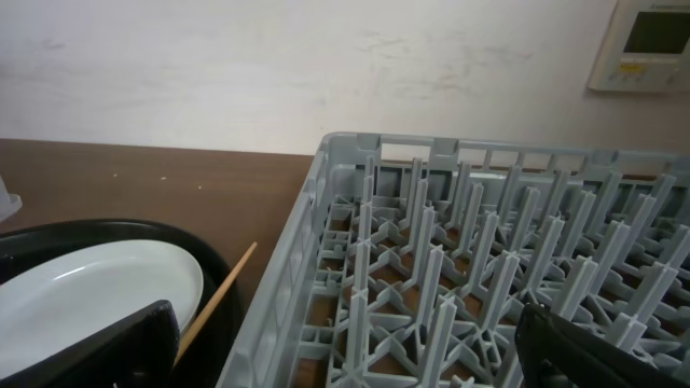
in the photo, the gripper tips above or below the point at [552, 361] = above
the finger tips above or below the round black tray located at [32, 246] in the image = below
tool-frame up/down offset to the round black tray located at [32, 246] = down: 0.135m
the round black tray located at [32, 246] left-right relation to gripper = left
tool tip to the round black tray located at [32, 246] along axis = 0.241m
